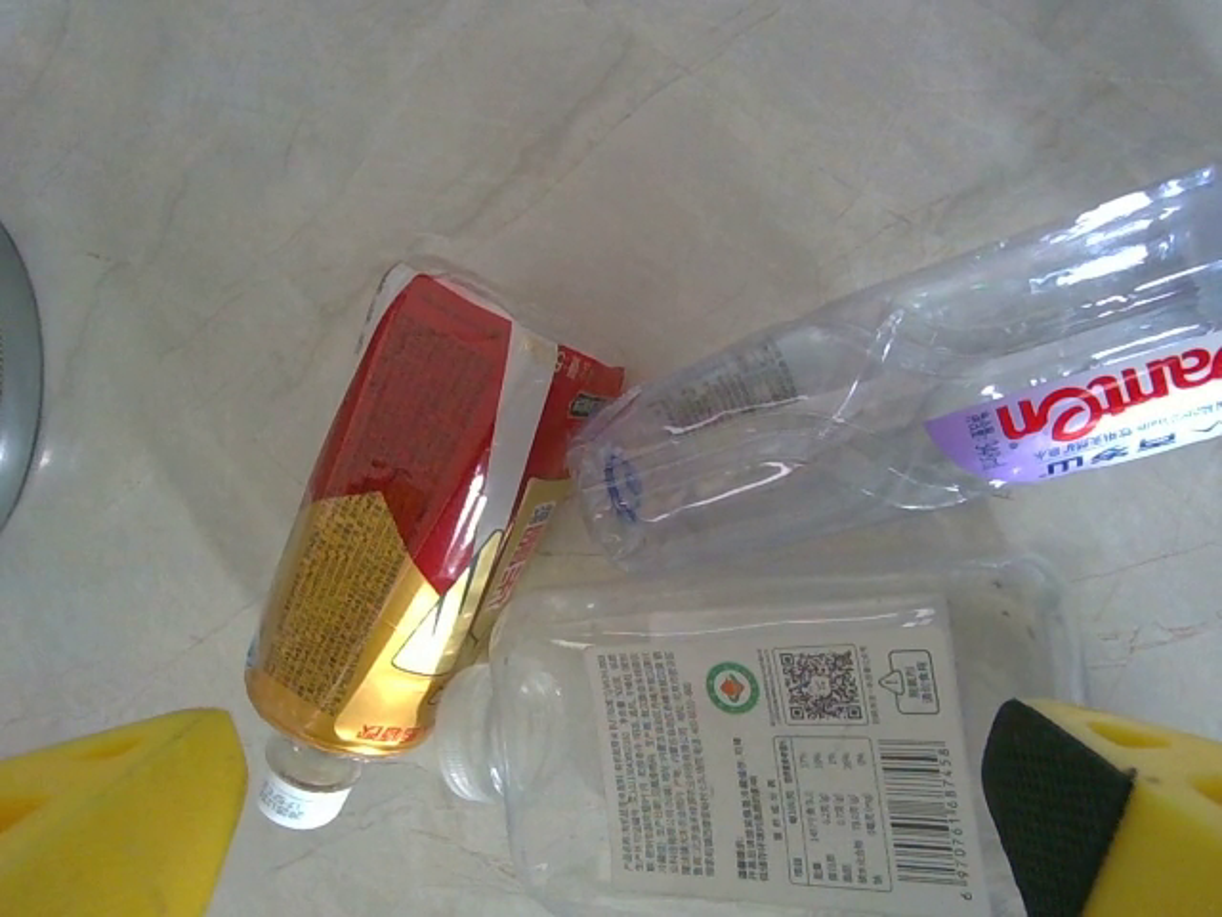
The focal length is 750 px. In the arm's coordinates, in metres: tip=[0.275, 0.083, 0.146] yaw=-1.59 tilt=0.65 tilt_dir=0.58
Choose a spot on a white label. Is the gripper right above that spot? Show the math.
White label: pixel (764, 765)
Spot straight below the gripper: (761, 636)
Error right in the picture ≈ 0.000 m
Error up in the picture ≈ -0.029 m
Picture right, in the arm's axes = (cos(yaw), sin(yaw)) = (cos(-1.59), sin(-1.59)) = (-0.019, -1.000)
Picture up, in the arm's axes = (-sin(yaw), cos(yaw)) = (1.000, -0.019)
Move = error right × picture right + error up × picture up = 0.000 × (-0.019, -1.000) + (-0.029) × (1.000, -0.019) = (-0.029, 0.001) m
Target = tip + move = (0.275, 0.083) + (-0.029, 0.001) = (0.246, 0.084) m
Distance to move = √((-0.029)² + 0.001²) = 0.029 m
Lined up (within 0.02 m)? 0.029 ≥ 0.02, so no
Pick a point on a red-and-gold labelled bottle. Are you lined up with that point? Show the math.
Red-and-gold labelled bottle: pixel (411, 574)
Spot straight below the gripper: (761, 636)
Error right in the picture ≈ -0.092 m
Error up in the picture ≈ 0.013 m
Picture right, in the arm's axes = (cos(yaw), sin(yaw)) = (cos(-1.59), sin(-1.59)) = (-0.019, -1.000)
Picture up, in the arm's axes = (-sin(yaw), cos(yaw)) = (1.000, -0.019)
Move = error right × picture right + error up × picture up = -0.092 × (-0.019, -1.000) + 0.013 × (1.000, -0.019) = (0.015, 0.092) m
Target = tip + move = (0.275, 0.083) + (0.015, 0.092) = (0.290, 0.175) m
Distance to move = √(0.015² + 0.092²) = 0.093 m
Lined up (within 0.02 m)? 0.093 ≥ 0.02, so no
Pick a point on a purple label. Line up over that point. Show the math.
Purple label: pixel (993, 444)
Spot straight below the gripper: (761, 636)
Error right in the picture ≈ 0.048 m
Error up in the picture ≈ 0.041 m
Picture right, in the arm's axes = (cos(yaw), sin(yaw)) = (cos(-1.59), sin(-1.59)) = (-0.019, -1.000)
Picture up, in the arm's axes = (-sin(yaw), cos(yaw)) = (1.000, -0.019)
Move = error right × picture right + error up × picture up = 0.048 × (-0.019, -1.000) + 0.041 × (1.000, -0.019) = (0.040, -0.049) m
Target = tip + move = (0.275, 0.083) + (0.040, -0.049) = (0.315, 0.034) m
Distance to move = √(0.040² + (-0.049)²) = 0.063 m
Already lined up (within 0.02 m)? 0.063 ≥ 0.02, so no
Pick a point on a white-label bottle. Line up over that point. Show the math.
White-label bottle: pixel (611, 822)
Spot straight below the gripper: (761, 636)
Error right in the picture ≈ -0.039 m
Error up in the picture ≈ -0.048 m
Picture right, in the arm's axes = (cos(yaw), sin(yaw)) = (cos(-1.59), sin(-1.59)) = (-0.019, -1.000)
Picture up, in the arm's axes = (-sin(yaw), cos(yaw)) = (1.000, -0.019)
Move = error right × picture right + error up × picture up = -0.039 × (-0.019, -1.000) + (-0.048) × (1.000, -0.019) = (-0.047, 0.040) m
Target = tip + move = (0.275, 0.083) + (-0.047, 0.040) = (0.228, 0.123) m
Distance to move = √((-0.047)² + 0.040²) = 0.062 m
Already lined up (within 0.02 m)? 0.062 ≥ 0.02, so no
